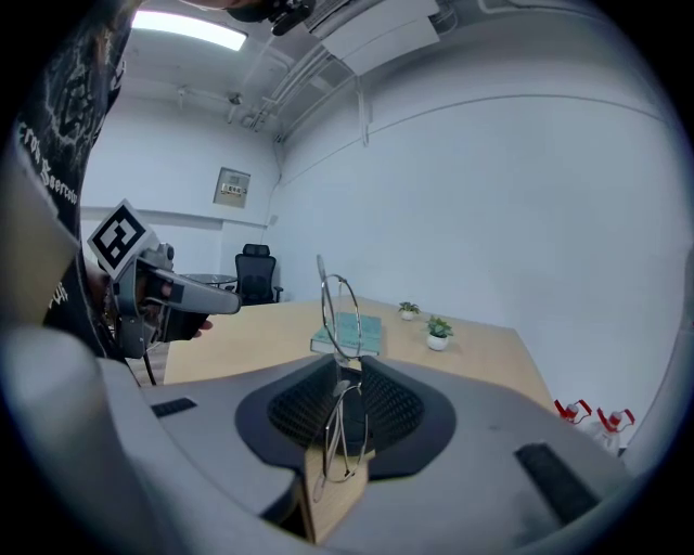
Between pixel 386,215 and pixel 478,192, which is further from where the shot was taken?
pixel 386,215
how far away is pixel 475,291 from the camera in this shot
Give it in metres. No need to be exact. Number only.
0.70
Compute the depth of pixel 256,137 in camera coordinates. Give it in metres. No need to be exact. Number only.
1.92
